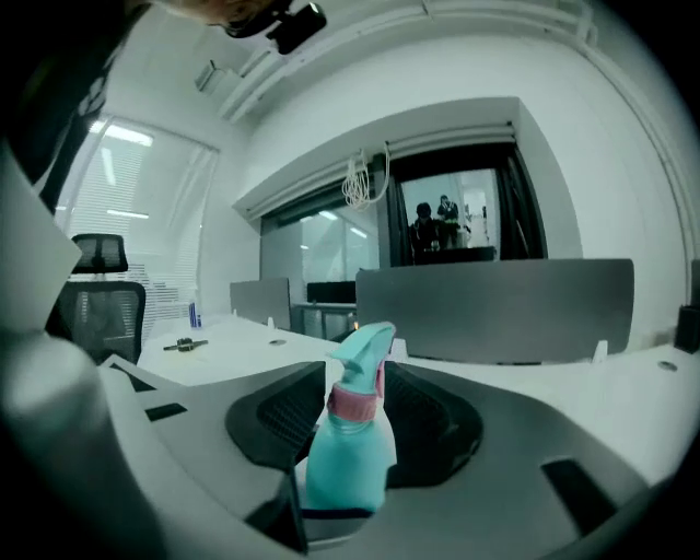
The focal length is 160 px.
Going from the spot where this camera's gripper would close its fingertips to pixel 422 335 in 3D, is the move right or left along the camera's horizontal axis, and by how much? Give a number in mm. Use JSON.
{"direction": "right", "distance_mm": 187}

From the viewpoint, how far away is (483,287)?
1.013 feet

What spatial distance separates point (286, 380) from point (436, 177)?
1291 mm

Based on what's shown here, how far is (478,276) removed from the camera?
314 millimetres

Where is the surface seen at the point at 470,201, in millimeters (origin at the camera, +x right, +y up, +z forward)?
(801, 540, 906)

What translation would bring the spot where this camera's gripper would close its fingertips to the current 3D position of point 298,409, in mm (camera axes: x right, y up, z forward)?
(-22, -16, -32)

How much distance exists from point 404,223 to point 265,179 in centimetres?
102.9

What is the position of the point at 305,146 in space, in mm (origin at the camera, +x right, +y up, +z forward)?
(-278, 831, 824)

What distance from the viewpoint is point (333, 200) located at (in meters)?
1.304

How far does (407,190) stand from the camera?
1.026 m

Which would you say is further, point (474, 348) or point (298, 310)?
point (298, 310)

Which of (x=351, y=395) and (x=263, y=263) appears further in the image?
(x=263, y=263)

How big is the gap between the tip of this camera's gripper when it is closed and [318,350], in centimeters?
44.7

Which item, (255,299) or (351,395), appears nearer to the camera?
(351,395)

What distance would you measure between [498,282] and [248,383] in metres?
0.435

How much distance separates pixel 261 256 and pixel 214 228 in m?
0.541

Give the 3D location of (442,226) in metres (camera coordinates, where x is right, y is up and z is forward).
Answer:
(0.617, 0.375, 1.010)

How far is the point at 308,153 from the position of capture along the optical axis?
81.4cm

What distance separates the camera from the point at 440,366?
0.347 meters

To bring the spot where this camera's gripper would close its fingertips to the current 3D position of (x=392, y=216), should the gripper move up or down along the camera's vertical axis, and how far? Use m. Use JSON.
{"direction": "up", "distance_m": 0.410}

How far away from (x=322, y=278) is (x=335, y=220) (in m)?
0.541

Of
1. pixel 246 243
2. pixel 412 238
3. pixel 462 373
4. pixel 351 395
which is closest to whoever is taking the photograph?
pixel 351 395

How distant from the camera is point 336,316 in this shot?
1614mm

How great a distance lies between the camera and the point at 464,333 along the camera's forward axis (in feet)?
1.090

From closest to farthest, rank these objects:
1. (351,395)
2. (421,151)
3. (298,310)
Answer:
(351,395) < (421,151) < (298,310)

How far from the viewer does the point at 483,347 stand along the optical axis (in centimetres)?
30.7

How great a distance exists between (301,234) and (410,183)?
108.4 cm
